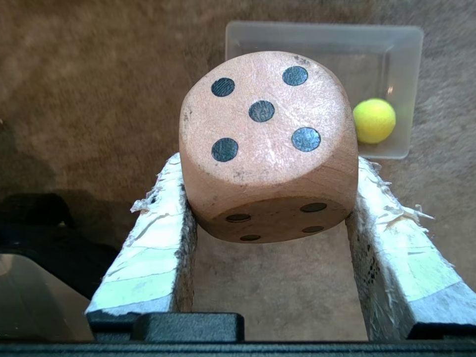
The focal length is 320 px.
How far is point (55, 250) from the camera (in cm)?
33.8
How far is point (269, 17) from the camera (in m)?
0.496
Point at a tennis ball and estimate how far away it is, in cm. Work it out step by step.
Position in the image: (374, 114)
Opposite edges: (371, 98), (379, 142)
Size in pixels = sqrt((379 - 371)^2 + (142 - 98)^2) = 45 px
Actual size: about 6.6 cm
Distance from the camera = focal length * actual size / size in pixels = 320 * 6.6 / 45 = 46.9 cm
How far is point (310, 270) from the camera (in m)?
0.580
